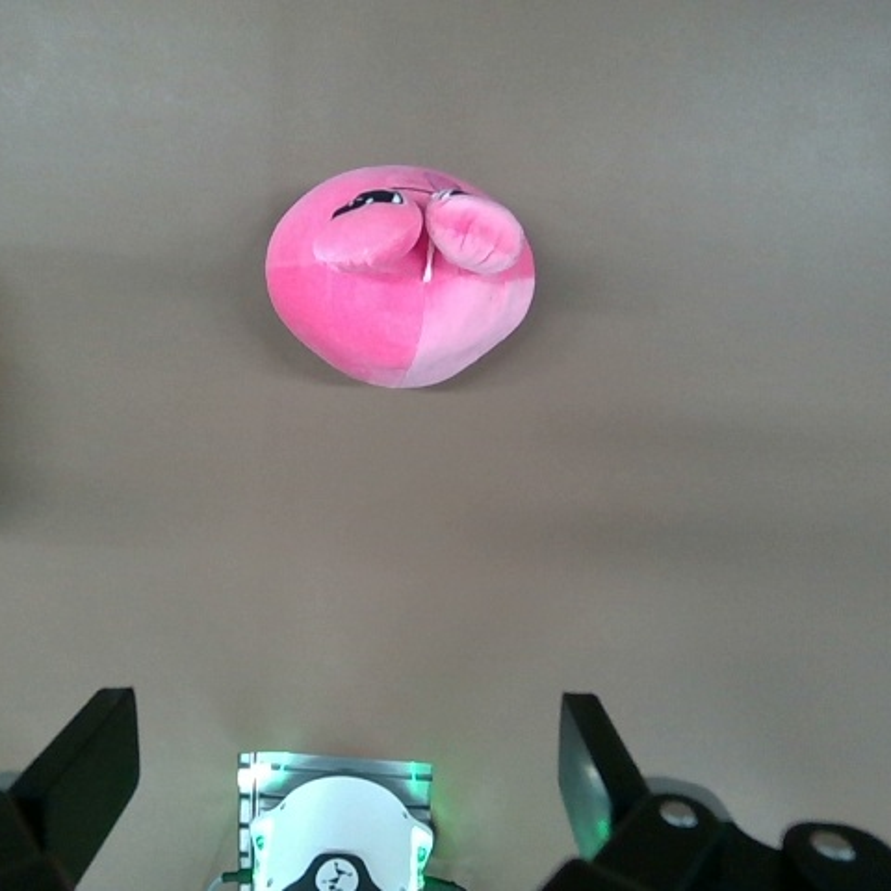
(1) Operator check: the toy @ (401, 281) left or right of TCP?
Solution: Right, I think.
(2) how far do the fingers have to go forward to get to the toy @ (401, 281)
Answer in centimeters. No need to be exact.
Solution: 27 centimeters from the fingertips.
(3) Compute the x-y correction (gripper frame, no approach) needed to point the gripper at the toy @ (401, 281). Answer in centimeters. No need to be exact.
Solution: The gripper should go 1 centimeter right and 13 centimeters up.
